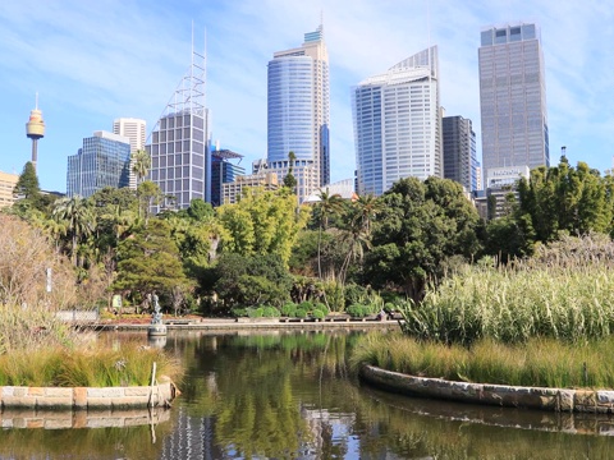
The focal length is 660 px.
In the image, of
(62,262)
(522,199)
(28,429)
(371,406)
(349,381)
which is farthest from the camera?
(522,199)

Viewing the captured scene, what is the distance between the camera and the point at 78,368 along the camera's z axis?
11328mm

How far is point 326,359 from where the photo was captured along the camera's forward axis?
65.8 ft

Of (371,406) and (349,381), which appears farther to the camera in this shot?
(349,381)

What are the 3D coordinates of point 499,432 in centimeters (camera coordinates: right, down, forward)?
(284, 299, 974)

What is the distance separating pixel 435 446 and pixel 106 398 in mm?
5583

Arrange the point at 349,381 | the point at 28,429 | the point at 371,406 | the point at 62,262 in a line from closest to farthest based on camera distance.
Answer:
the point at 28,429 < the point at 371,406 < the point at 349,381 < the point at 62,262

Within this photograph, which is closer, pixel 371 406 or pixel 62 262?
pixel 371 406

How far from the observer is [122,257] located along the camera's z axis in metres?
45.5

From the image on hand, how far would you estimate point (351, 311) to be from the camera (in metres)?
44.4

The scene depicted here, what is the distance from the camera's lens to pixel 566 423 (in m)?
10.2

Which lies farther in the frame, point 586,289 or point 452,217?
point 452,217

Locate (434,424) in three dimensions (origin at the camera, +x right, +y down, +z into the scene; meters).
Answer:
(1.99, 3.05, 10.32)

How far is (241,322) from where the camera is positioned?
39.6m

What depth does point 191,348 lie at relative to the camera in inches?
947

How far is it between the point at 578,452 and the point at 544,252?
96.9 feet

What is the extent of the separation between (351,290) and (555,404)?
123ft

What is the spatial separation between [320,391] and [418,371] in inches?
81.5

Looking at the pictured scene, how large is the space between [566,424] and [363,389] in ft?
15.6

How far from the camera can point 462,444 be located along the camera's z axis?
902 cm

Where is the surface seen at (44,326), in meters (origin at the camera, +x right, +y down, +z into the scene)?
(-5.41, 1.99, 13.56)

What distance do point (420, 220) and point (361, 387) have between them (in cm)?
3424

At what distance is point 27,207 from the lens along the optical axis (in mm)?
69323
